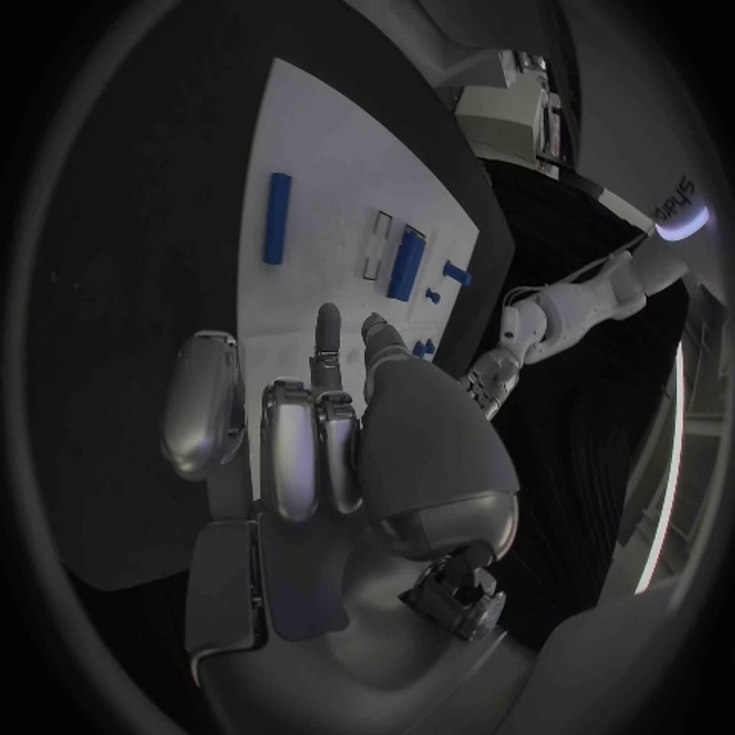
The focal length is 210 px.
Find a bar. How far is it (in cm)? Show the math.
Location: (277, 215)
Endpoints: (271, 265), (281, 174)
Apparent span = √((281 - 271)² + (265 - 174)²) = 92 px
True span ≈ 5.2 cm
Distance from the camera = focal length × true span / apparent span = 210 × 5.2 / 92 = 11.9 cm
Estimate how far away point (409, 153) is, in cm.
17.4
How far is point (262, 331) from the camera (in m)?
0.166
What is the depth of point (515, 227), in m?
1.008
